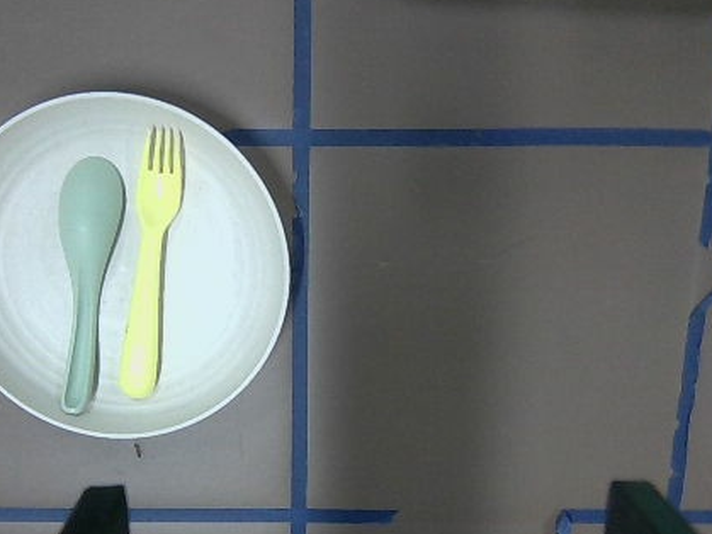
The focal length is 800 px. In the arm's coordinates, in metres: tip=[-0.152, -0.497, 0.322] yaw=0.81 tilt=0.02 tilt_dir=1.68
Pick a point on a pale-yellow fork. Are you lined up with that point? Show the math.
Pale-yellow fork: pixel (146, 274)
Spot straight below the gripper: (332, 275)
Error right in the image ≈ -0.107 m
Error up in the image ≈ 0.004 m
Image right, in the arm's axes = (cos(yaw), sin(yaw)) = (cos(0.81), sin(0.81)) = (0.689, 0.724)
Image up, in the arm's axes = (-sin(yaw), cos(yaw)) = (-0.724, 0.689)
Move = error right × image right + error up × image up = -0.107 × (0.689, 0.724) + 0.004 × (-0.724, 0.689) = (-0.077, -0.075) m
Goal = tip + move = (-0.152, -0.497) + (-0.077, -0.075) = (-0.229, -0.572) m
Length of the move = √((-0.077)² + (-0.075)²) = 0.107 m
Lined up (within 0.02 m)? 0.107 ≥ 0.02, so no
